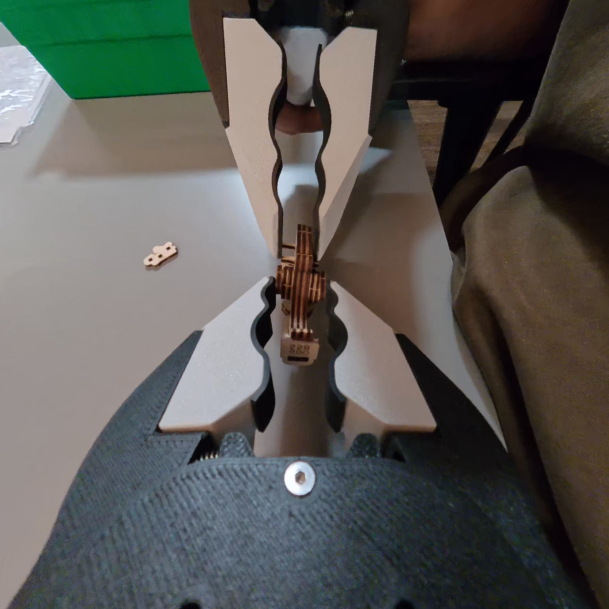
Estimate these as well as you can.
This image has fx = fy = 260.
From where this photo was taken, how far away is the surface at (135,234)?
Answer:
about 221 millimetres
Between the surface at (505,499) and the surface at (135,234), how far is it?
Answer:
about 271 millimetres
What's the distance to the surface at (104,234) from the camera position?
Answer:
about 222 millimetres
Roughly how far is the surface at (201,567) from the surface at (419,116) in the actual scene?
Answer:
about 1872 millimetres
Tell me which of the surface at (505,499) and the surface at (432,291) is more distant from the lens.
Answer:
the surface at (432,291)
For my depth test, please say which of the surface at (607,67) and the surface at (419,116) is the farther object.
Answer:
the surface at (419,116)
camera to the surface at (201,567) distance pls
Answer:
about 40 millimetres
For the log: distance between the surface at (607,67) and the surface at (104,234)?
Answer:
about 336 millimetres
